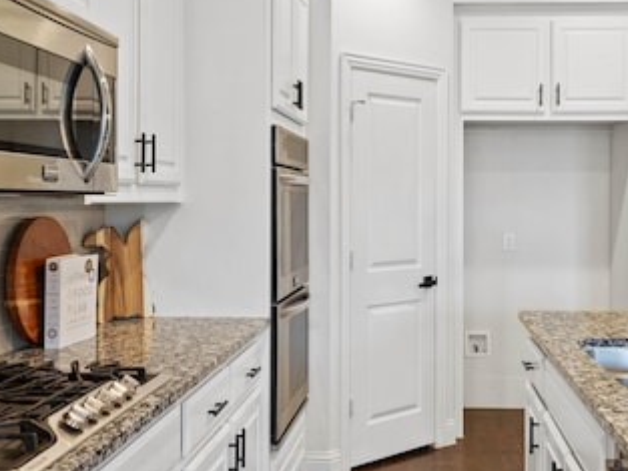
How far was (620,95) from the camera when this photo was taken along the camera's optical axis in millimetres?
4391

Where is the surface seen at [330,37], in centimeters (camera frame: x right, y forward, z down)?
(8, 387, -94)

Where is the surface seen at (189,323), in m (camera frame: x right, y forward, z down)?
(-0.43, 2.92, 0.31)

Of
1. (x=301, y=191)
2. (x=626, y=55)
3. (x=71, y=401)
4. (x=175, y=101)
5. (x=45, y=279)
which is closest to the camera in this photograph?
(x=71, y=401)

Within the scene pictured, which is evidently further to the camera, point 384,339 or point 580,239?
point 580,239

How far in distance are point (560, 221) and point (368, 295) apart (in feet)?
5.34

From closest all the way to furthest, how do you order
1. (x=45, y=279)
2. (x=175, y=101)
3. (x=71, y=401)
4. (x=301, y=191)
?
(x=71, y=401) < (x=45, y=279) < (x=175, y=101) < (x=301, y=191)

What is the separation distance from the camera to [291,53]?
3450 millimetres

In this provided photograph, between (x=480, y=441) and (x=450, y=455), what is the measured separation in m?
0.29

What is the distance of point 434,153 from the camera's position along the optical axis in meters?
4.27

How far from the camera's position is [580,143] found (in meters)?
4.90

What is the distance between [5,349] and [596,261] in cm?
362

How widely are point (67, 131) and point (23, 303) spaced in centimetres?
76

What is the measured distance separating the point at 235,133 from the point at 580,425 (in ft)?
5.63

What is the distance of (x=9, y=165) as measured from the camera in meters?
1.61

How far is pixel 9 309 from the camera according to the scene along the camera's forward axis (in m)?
2.41

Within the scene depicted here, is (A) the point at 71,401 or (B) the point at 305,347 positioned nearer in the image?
(A) the point at 71,401

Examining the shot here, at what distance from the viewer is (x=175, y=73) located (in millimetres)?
2988

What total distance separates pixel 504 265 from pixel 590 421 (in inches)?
129

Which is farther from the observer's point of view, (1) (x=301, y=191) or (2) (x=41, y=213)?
(1) (x=301, y=191)

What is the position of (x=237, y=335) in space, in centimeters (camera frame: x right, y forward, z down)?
(-24, 268, 32)

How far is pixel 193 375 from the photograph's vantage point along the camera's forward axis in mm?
2097

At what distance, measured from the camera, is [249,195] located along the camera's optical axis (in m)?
3.06
